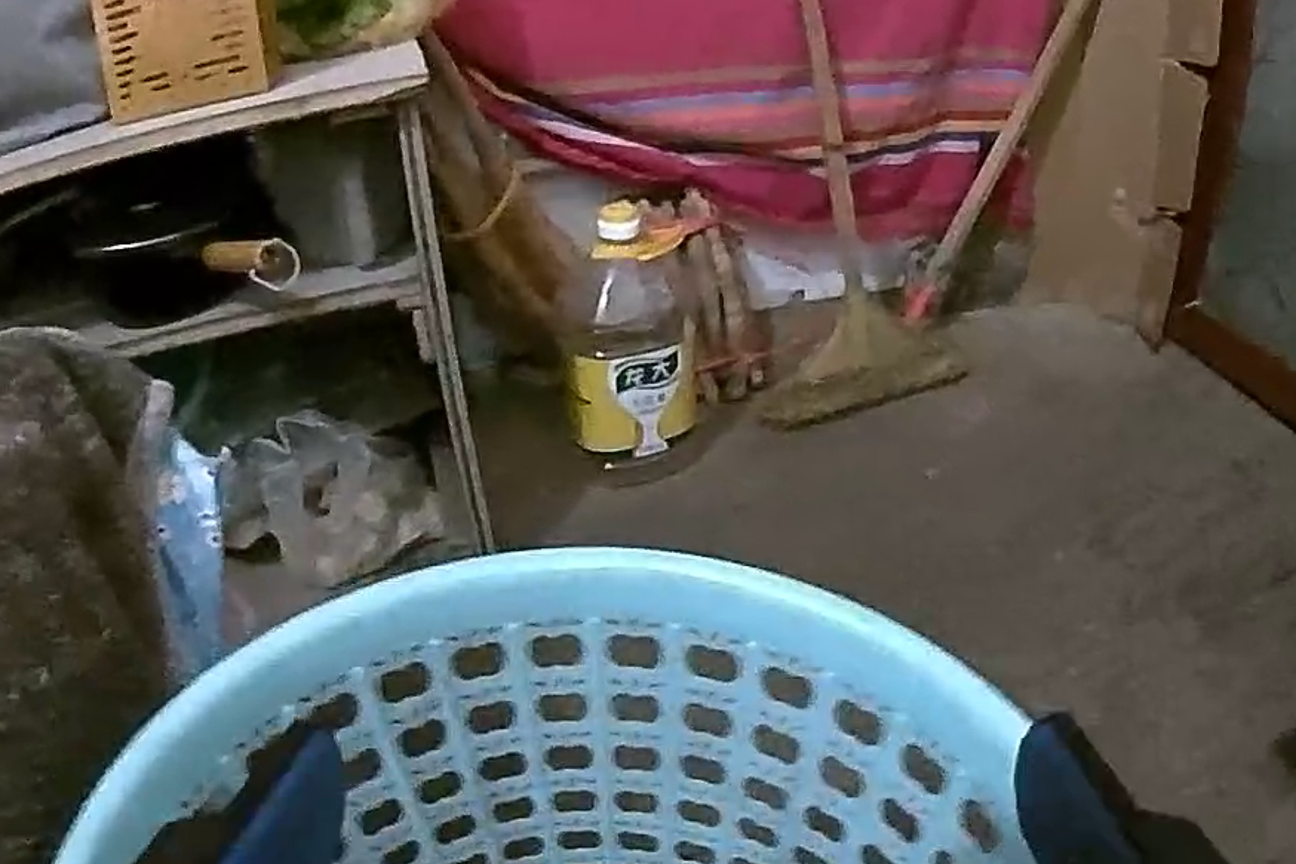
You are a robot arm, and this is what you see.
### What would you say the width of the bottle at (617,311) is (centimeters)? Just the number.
14.6

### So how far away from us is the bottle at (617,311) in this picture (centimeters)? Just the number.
104.1

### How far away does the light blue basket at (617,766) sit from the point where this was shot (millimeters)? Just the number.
293

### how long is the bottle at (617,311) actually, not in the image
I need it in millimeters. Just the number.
325

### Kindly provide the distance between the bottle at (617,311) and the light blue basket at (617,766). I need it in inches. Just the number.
31.5

